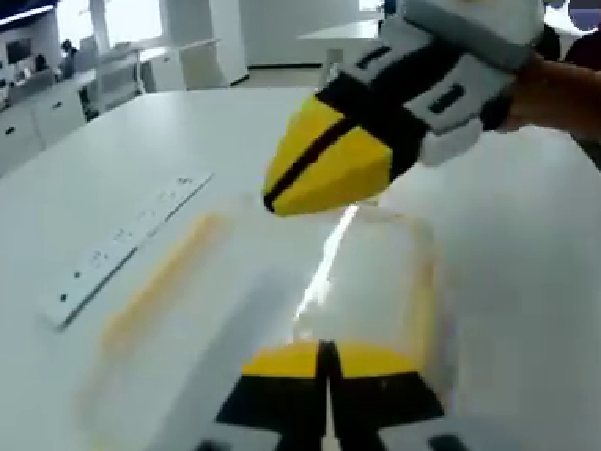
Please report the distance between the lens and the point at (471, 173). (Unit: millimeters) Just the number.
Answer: 388
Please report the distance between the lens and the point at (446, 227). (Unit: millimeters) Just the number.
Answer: 312
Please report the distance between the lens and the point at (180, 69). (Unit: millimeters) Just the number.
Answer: 2819
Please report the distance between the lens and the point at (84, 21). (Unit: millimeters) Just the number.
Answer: 4966
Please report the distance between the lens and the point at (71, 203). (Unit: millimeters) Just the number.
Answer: 426
